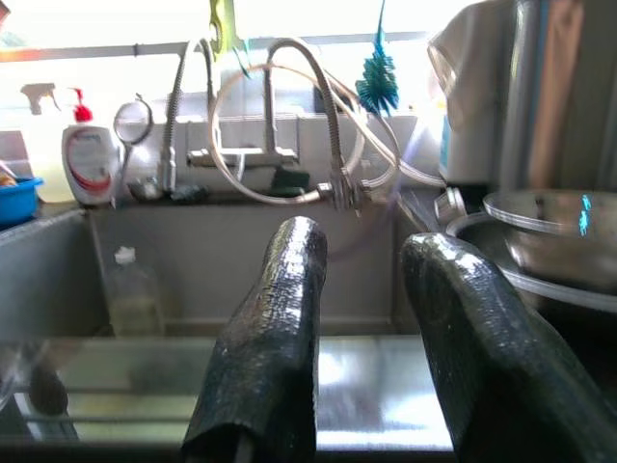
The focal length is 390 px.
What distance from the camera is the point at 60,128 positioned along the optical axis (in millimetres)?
637

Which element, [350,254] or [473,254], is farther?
[350,254]

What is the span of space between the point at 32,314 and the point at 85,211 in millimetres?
186

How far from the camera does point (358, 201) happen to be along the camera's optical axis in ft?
1.694

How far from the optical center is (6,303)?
484mm

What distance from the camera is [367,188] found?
0.521 meters

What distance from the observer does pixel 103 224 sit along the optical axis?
0.655m

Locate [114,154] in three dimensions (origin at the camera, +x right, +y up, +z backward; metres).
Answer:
(-0.323, 0.112, -0.641)

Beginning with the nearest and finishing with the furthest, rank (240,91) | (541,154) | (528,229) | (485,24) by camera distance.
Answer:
(528,229) < (541,154) < (485,24) < (240,91)

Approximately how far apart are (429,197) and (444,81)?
170 mm

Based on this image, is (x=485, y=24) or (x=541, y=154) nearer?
(x=541, y=154)

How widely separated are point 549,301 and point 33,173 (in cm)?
76.3

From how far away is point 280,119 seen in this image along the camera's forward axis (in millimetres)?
639

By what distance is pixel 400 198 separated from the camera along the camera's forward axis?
59.1 centimetres

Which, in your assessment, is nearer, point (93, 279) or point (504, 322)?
point (504, 322)

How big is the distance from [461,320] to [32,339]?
2.037 feet

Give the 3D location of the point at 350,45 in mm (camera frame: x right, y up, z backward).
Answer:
(68, 294, -645)

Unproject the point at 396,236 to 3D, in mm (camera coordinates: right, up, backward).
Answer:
(133, -21, -593)

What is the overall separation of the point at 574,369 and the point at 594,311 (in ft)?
0.652

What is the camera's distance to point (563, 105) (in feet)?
1.307

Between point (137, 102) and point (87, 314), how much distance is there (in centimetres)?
36.2

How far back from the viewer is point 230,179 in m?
0.611

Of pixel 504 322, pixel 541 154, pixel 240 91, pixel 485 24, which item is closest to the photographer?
pixel 504 322
